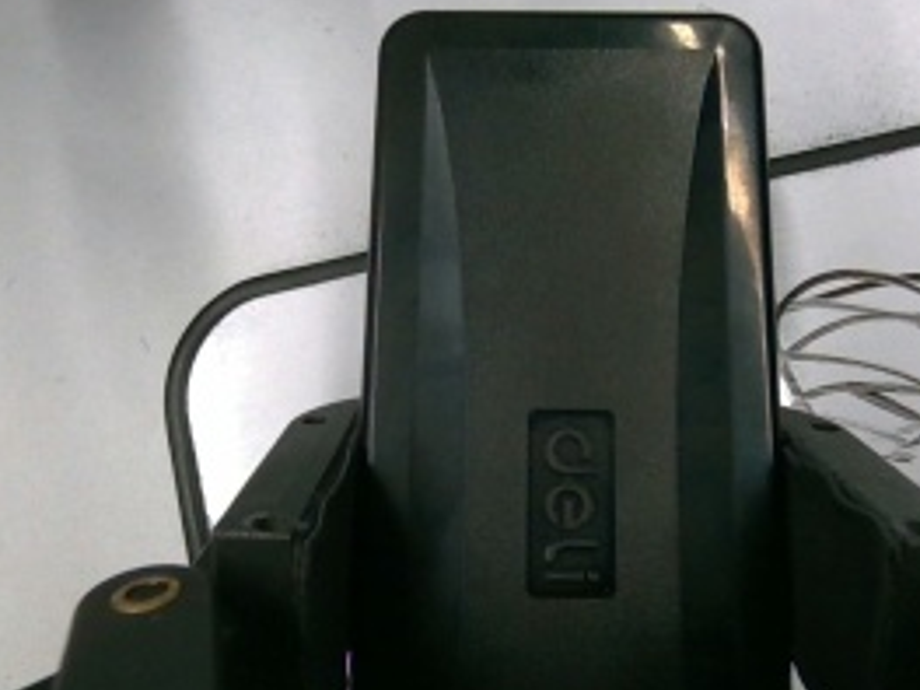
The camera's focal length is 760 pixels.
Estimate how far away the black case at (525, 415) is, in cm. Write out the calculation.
True span ≈ 4.2 cm
Edge pixels: (365, 415), (771, 415)
Span in pixels = 771 − 365 = 406 px
Distance from the camera = focal length × true span ÷ span in pixels = 760 × 4.2 ÷ 406 = 7.9 cm
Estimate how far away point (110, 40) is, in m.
0.135
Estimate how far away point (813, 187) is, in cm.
12.5
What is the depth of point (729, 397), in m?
0.079
